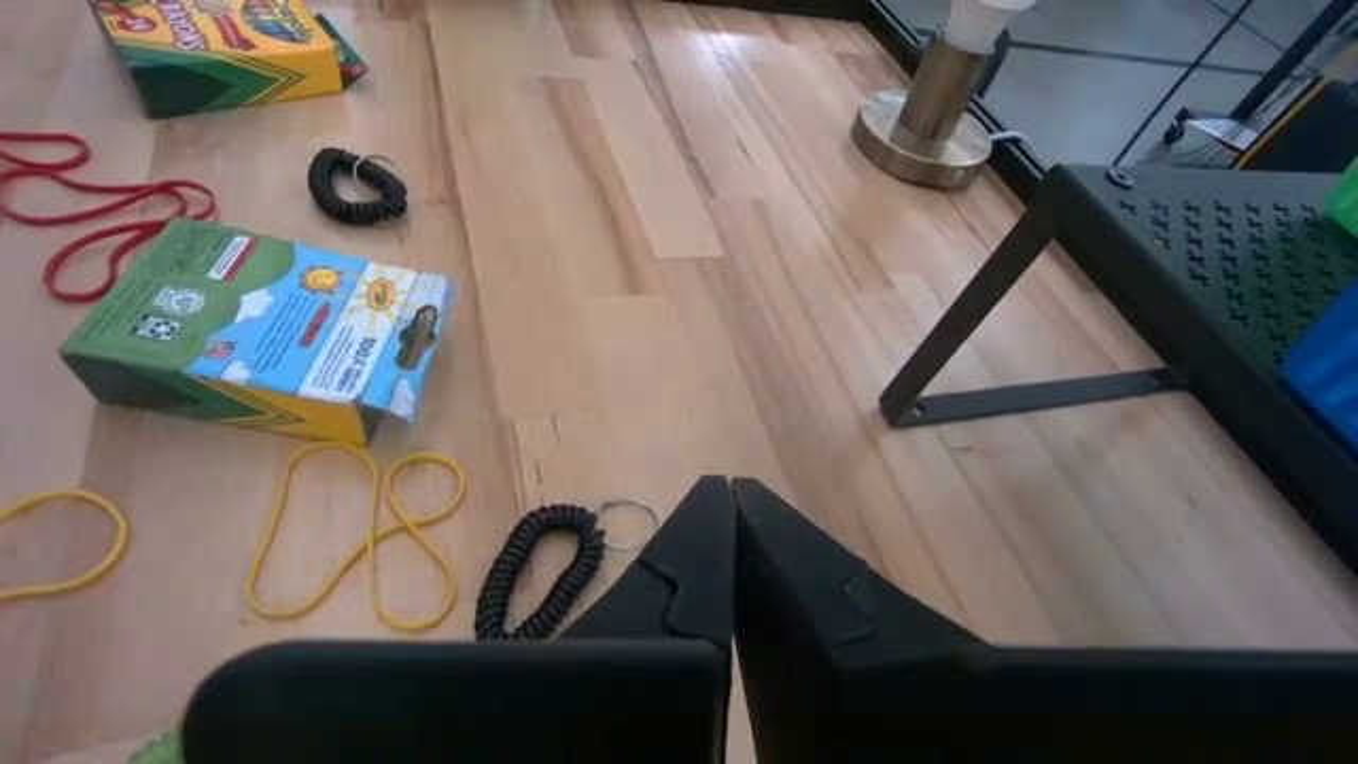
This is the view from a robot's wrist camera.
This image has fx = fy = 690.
Along its longest axis, the green crayon box measures 11.4 centimetres.
